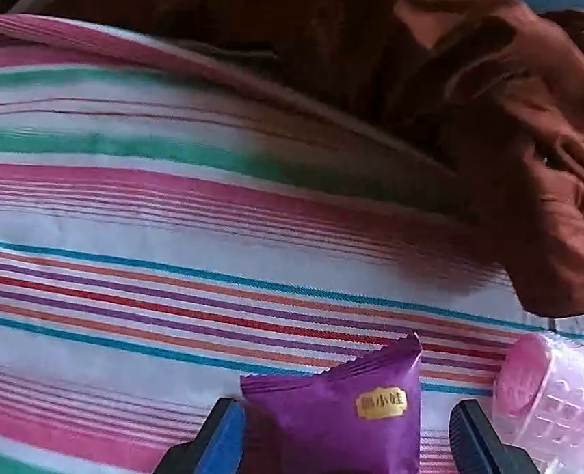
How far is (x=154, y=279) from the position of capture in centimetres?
14.5

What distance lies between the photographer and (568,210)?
0.442 feet

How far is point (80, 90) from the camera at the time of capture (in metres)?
0.184

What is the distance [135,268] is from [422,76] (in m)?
0.126

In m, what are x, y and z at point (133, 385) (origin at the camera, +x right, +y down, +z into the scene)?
(-0.054, 0.047, 0.126)

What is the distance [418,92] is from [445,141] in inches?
0.93

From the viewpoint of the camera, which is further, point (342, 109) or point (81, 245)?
point (342, 109)

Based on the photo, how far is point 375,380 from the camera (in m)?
0.107

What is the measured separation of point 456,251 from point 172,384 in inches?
4.91

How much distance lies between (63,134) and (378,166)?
14.6 cm

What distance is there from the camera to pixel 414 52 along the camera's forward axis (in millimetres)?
141

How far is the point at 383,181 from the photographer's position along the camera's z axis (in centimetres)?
18.0

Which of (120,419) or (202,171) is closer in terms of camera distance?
(120,419)

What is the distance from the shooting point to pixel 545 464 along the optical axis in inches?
4.34

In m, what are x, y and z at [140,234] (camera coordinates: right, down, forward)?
(-0.058, -0.002, 0.153)

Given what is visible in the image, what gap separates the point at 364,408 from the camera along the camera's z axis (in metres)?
0.103

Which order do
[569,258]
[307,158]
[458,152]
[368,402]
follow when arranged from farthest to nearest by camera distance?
[307,158], [458,152], [569,258], [368,402]
